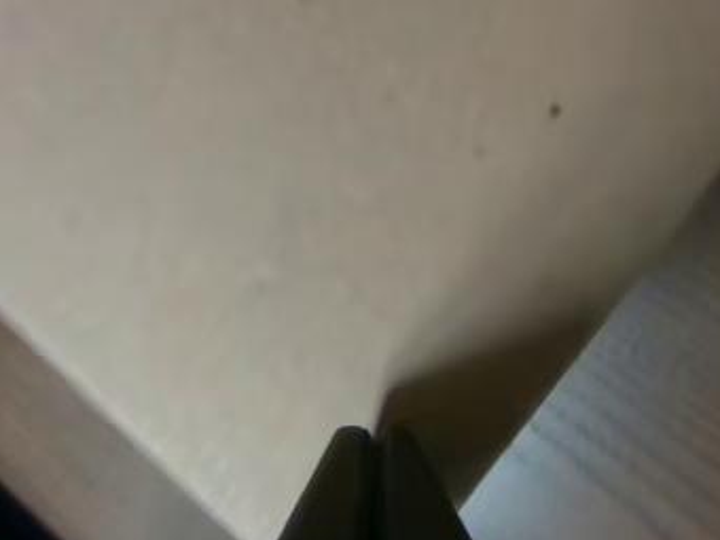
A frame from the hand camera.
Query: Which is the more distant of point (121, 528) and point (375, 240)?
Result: point (121, 528)
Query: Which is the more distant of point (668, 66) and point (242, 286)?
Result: point (242, 286)
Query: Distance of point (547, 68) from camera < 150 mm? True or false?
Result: true
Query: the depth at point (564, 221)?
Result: 99 mm
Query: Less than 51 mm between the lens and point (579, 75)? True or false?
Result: false
